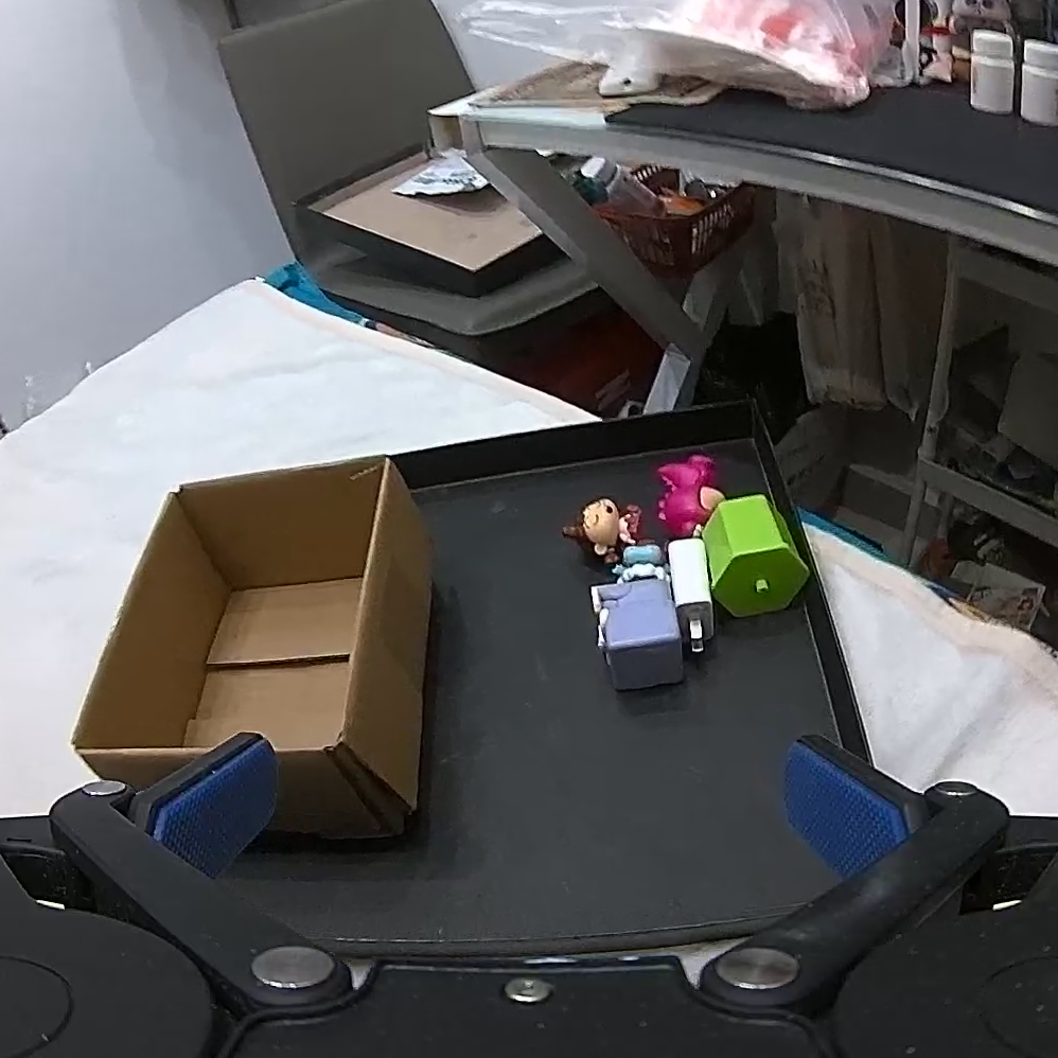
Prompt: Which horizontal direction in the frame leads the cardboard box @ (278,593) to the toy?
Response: Right

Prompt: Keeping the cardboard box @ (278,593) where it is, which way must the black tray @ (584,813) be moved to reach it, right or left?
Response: Left

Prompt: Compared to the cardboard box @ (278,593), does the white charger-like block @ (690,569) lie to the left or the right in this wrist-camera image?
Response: Right

